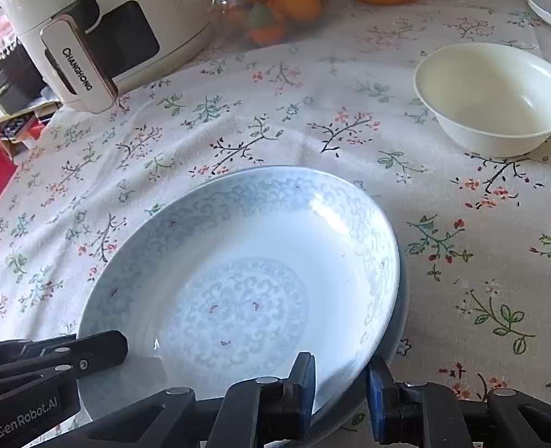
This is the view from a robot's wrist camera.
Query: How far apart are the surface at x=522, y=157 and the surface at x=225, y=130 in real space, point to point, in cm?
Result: approximately 23.0 centimeters
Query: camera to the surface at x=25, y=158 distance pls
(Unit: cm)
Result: approximately 45.2 centimeters
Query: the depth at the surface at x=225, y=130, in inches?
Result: approximately 13.1 inches
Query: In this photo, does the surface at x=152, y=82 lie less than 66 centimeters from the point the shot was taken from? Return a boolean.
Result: true
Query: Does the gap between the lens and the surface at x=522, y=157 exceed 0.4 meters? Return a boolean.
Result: false
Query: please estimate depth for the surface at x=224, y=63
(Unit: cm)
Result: approximately 39.7 centimeters
